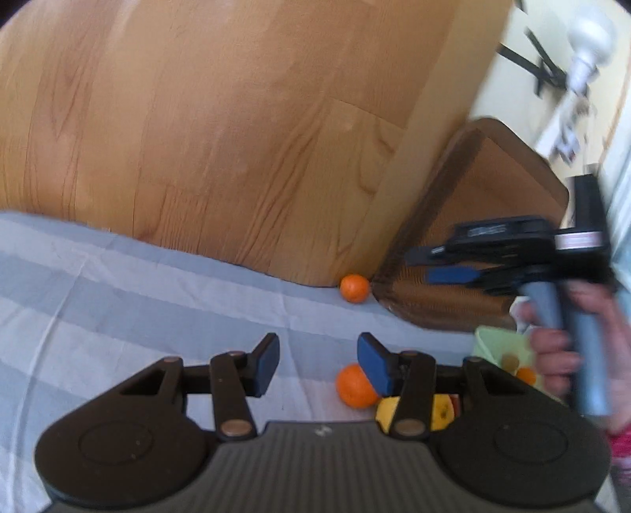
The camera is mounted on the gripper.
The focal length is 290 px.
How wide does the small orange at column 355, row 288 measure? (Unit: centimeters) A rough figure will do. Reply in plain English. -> Width-wise, the small orange at column 355, row 288 comes in at 4 centimeters.
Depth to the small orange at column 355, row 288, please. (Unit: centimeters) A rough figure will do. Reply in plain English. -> Seen from the camera, the small orange at column 355, row 288 lies at a depth of 37 centimeters.
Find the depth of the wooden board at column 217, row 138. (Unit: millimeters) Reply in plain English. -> In camera coordinates, the wooden board at column 217, row 138 has a depth of 267 millimeters.
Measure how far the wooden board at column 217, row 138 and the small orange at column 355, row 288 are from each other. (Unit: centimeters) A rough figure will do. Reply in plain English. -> The real-world distance between the wooden board at column 217, row 138 and the small orange at column 355, row 288 is approximately 24 centimeters.
